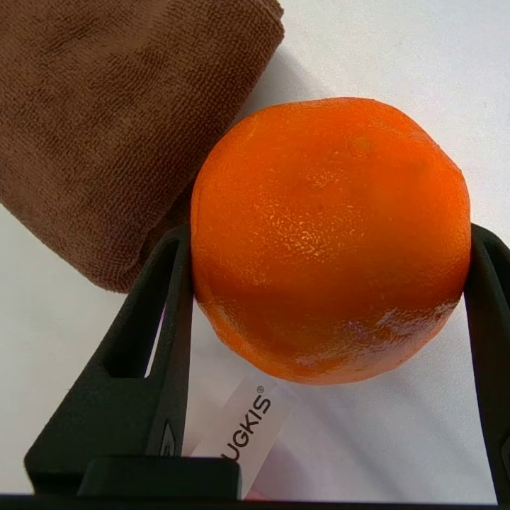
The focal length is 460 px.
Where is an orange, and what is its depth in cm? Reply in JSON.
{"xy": [329, 218], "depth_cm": 9.6}
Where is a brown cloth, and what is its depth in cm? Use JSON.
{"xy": [74, 96], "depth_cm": 13.3}
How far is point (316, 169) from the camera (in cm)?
9.9
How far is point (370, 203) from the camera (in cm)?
9.7
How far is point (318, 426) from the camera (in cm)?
16.8
